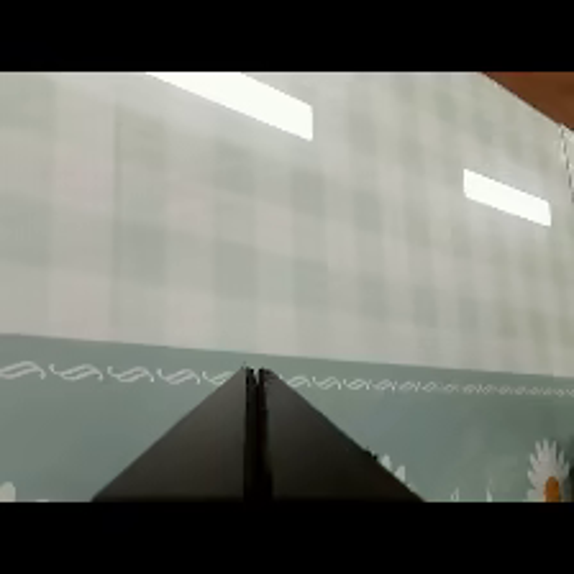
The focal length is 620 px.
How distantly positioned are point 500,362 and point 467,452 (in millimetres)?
125

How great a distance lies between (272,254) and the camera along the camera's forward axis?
473mm

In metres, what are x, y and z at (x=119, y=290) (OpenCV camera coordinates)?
(-0.092, -0.004, 0.381)

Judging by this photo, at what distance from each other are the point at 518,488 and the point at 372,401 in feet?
0.79

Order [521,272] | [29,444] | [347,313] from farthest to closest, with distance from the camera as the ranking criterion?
[521,272], [347,313], [29,444]

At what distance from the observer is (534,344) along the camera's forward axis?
2.384 ft

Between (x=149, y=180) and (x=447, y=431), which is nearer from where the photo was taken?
(x=149, y=180)

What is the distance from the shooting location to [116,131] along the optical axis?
40.1 cm

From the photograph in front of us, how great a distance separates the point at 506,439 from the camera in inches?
25.34

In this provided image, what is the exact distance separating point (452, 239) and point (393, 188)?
0.333 feet

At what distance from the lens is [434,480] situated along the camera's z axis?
0.55 metres

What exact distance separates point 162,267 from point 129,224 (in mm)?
35

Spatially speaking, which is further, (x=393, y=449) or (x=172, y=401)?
(x=393, y=449)

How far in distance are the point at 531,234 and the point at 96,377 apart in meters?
0.62

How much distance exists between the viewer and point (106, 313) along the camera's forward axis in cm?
37.2

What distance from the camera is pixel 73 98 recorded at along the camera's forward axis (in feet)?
1.26

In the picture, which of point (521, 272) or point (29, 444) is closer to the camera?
point (29, 444)

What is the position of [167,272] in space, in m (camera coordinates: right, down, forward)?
(-0.066, -0.016, 0.407)

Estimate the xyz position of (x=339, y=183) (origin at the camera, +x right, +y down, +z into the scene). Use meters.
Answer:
(0.064, -0.101, 0.544)

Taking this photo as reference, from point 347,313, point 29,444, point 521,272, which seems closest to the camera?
point 29,444

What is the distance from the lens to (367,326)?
20.94 inches

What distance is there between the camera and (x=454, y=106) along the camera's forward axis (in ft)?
2.33
